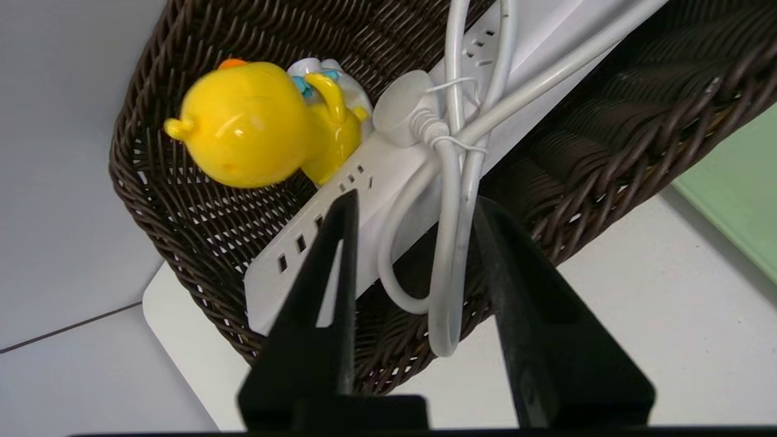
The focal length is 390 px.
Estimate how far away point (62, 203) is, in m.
0.244
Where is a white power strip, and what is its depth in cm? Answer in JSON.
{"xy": [388, 170], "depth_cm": 16.7}
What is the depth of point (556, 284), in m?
0.096
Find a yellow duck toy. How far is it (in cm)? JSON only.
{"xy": [254, 124], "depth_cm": 15.7}
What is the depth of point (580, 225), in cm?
12.9
